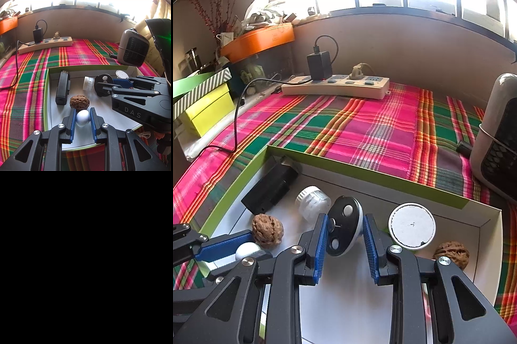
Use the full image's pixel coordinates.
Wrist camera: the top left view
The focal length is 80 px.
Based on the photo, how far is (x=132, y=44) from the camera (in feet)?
0.683

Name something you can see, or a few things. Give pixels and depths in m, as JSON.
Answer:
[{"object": "box", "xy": [46, 92], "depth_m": 0.122}, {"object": "small white ball", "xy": [82, 118], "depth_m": 0.105}, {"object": "walnut", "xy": [79, 102], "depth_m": 0.119}]

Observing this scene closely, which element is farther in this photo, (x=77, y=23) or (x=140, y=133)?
(x=77, y=23)

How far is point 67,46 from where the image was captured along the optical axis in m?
0.313

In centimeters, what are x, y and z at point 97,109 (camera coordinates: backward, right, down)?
(-14.2, 2.1, 4.4)

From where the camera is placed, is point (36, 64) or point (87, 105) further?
point (36, 64)

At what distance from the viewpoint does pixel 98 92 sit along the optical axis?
0.523ft

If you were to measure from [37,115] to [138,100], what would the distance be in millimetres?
152

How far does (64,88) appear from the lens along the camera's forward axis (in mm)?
132

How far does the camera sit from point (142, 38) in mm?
187

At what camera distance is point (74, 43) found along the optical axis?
1.141 ft

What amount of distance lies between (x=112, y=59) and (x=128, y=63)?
0.200ft

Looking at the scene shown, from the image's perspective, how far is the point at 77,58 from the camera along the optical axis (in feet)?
0.823

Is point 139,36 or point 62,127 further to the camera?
point 139,36

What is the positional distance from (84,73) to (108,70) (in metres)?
0.060

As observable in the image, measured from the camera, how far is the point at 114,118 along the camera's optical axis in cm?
13.3

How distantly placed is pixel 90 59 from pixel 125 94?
7.56 inches

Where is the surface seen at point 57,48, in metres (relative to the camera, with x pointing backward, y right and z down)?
(-0.294, -0.113, -0.154)
